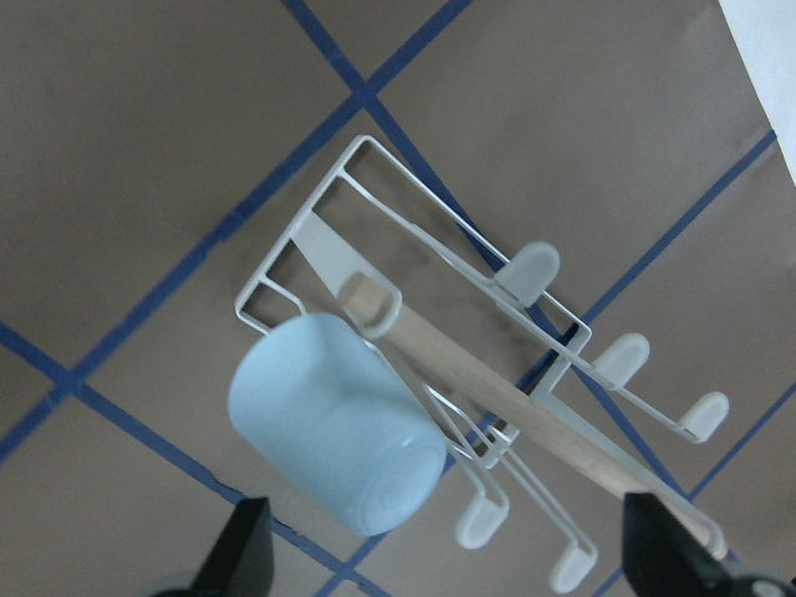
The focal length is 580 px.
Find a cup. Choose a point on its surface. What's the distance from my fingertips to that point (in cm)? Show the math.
Where the fingertips would meet: pixel (443, 506), depth ≈ 16.0 cm
Cup: pixel (319, 404), depth ≈ 22.4 cm
Forward = object depth - fingertip depth = 22.4 - 16.0 = 6.4 cm
Right of the fingertips ≈ -4.3 cm
Down from the fingertips ≈ -1.7 cm
Straight-line distance = √(forward² + right² + down²) = √(6.4² + (-4.3)² + (-1.7)²) = 7.9 cm
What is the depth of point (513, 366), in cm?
43.6
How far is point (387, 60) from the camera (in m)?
0.341
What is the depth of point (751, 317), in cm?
50.6
